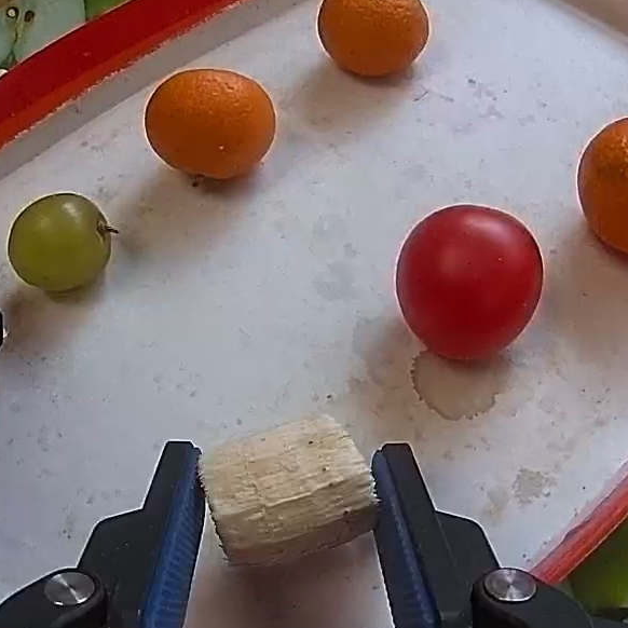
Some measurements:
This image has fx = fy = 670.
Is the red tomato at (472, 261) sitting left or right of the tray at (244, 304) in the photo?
right
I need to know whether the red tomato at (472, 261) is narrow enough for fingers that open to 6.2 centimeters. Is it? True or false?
True
